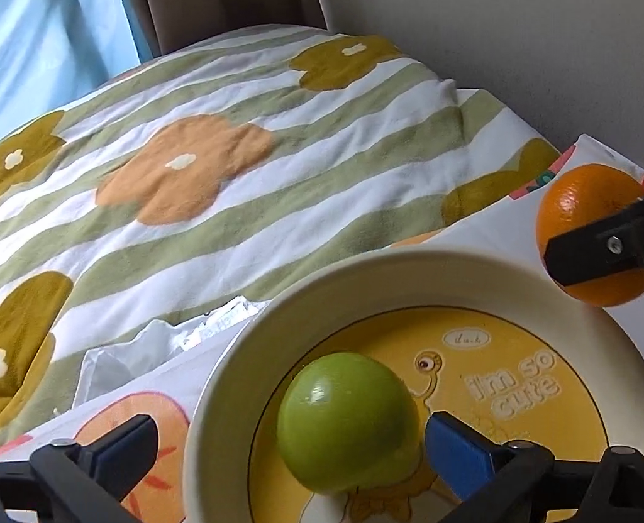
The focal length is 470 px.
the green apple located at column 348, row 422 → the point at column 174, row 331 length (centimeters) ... 33.9
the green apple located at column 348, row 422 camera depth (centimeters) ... 14.9
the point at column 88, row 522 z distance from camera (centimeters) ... 6.1
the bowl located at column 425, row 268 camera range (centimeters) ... 23.0
